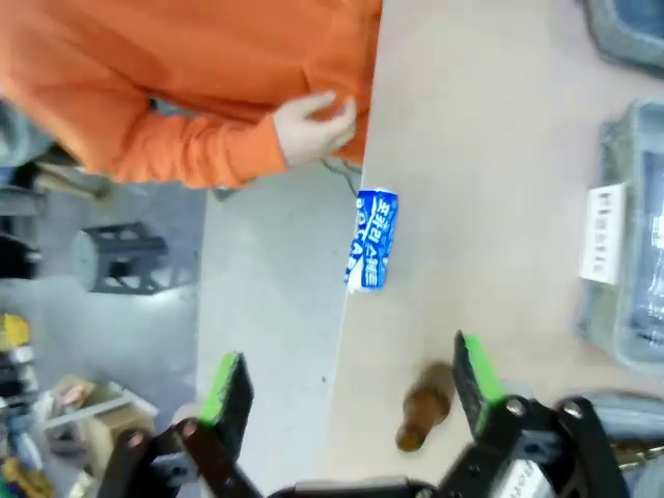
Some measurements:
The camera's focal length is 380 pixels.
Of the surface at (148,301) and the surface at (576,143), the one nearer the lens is the surface at (576,143).
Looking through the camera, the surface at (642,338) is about 345 mm away.
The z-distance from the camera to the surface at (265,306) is 1597 mm.
